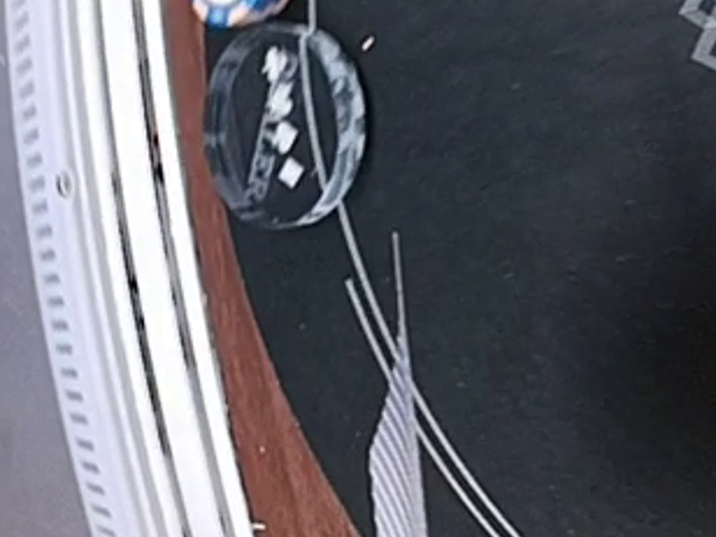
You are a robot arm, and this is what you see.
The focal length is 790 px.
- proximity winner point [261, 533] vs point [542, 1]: point [542, 1]
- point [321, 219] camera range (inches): 9.1
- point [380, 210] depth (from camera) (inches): 8.5
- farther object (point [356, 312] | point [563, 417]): point [356, 312]
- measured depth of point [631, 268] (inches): 6.7
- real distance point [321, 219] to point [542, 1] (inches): 3.6
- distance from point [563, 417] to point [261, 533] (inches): 5.5
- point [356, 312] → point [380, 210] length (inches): 1.2
